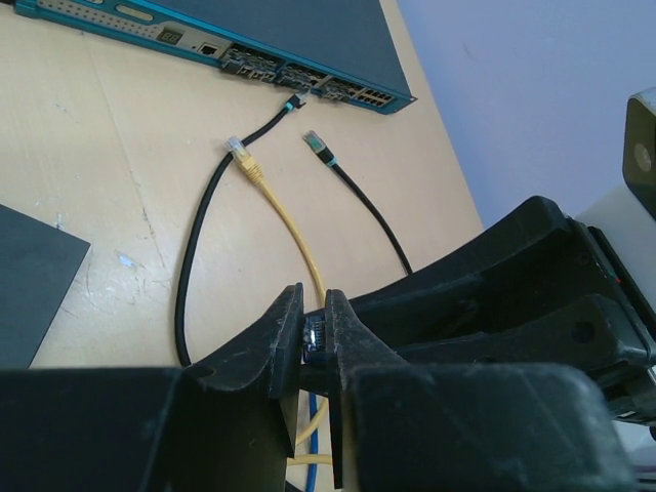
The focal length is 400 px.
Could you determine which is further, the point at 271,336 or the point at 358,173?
the point at 358,173

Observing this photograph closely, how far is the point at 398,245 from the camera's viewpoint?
49.4cm

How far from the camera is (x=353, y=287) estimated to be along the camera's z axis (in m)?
0.417

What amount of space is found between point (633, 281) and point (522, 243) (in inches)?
1.63

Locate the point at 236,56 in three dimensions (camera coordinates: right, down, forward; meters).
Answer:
(-0.085, -0.175, 0.358)

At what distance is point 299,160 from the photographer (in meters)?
0.413

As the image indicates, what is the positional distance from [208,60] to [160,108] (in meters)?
0.075

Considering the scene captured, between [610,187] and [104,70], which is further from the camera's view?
[610,187]

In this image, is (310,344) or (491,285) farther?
(491,285)

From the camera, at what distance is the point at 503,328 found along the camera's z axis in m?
0.165

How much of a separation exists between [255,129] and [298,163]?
0.183ft

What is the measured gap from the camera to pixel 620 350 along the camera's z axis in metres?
0.116

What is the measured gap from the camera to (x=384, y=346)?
0.090 metres

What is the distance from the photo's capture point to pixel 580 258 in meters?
0.148

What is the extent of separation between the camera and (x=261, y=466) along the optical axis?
7.0 cm

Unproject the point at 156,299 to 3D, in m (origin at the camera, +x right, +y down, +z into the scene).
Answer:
(-0.117, 0.032, 0.267)

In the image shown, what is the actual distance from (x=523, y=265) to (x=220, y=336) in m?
0.215
